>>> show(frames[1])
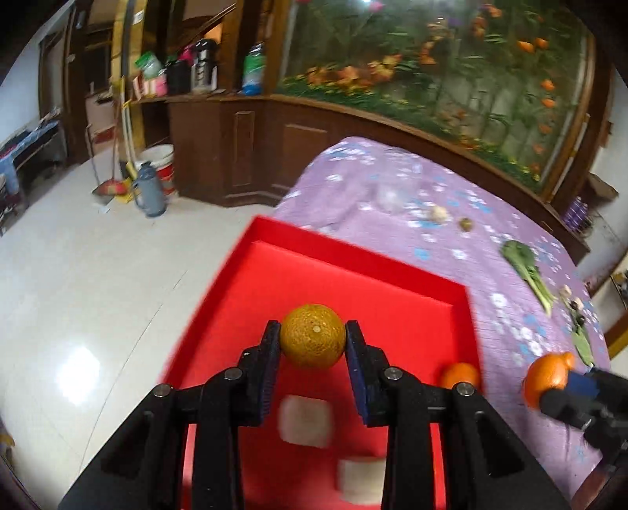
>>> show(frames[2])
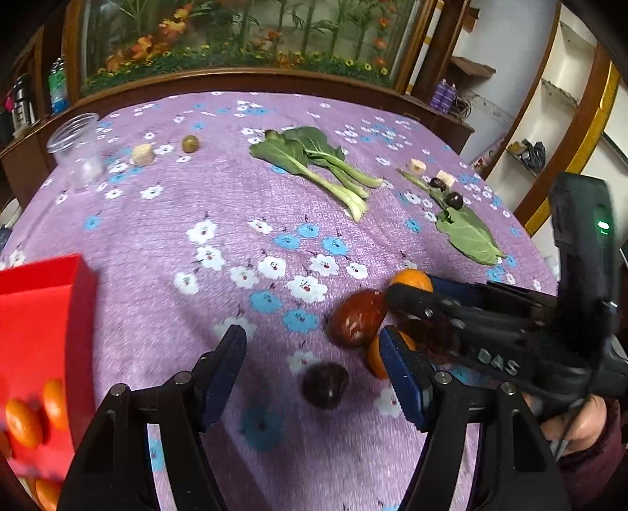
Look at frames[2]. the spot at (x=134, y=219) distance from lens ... 7.1 inches.
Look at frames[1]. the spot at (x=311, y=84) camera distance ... 40.5 inches.
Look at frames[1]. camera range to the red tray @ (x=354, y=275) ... 9.3 inches.
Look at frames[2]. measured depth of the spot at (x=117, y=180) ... 8.1 inches.
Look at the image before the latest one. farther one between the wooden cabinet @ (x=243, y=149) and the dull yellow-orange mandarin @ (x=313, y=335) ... The wooden cabinet.
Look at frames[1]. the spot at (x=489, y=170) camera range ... 39.4 inches.
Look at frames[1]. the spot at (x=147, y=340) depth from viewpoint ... 32.6 inches.
